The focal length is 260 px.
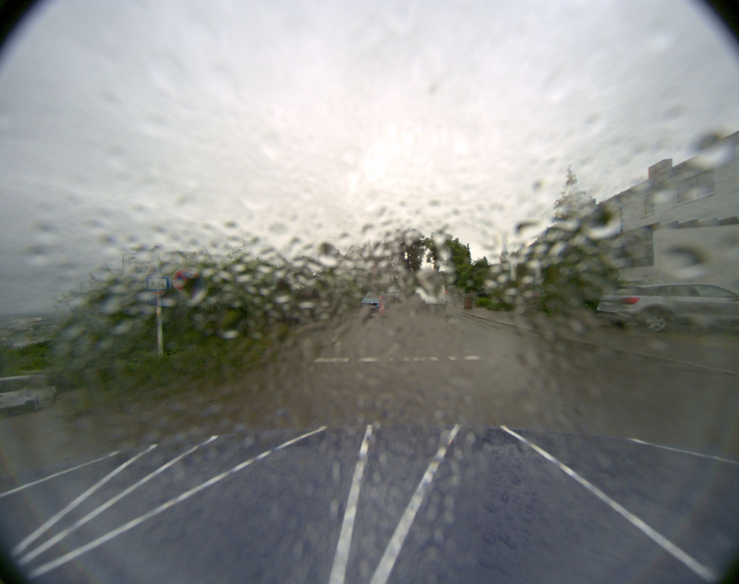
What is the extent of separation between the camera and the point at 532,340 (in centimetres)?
1255

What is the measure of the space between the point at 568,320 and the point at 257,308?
42.0ft

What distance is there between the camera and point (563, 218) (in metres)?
19.7

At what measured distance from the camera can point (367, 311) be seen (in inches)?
685

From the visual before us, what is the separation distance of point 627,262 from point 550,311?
585cm

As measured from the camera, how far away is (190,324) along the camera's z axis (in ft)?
20.5

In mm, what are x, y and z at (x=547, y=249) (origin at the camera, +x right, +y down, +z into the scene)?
(12364, -3153, 18151)

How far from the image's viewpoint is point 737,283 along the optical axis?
1134 centimetres

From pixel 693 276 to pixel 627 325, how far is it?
7.74 m

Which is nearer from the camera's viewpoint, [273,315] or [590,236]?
[273,315]

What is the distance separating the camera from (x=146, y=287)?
5.27m

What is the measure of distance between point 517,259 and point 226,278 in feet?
101

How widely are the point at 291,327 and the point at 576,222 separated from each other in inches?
831

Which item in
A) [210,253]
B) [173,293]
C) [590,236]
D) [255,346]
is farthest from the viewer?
[210,253]

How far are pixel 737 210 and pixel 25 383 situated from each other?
33.0 meters

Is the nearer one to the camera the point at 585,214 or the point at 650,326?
the point at 650,326

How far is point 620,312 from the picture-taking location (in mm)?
8147

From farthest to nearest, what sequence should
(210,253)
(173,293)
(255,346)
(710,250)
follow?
1. (210,253)
2. (710,250)
3. (255,346)
4. (173,293)

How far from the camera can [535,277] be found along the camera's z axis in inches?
975

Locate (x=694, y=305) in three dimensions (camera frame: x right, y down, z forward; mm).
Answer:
(9241, 310, 7402)

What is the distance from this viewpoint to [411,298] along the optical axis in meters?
40.3

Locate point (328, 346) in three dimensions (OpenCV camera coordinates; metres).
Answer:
(-1.25, 1.52, 7.65)

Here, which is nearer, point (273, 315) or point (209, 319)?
point (209, 319)
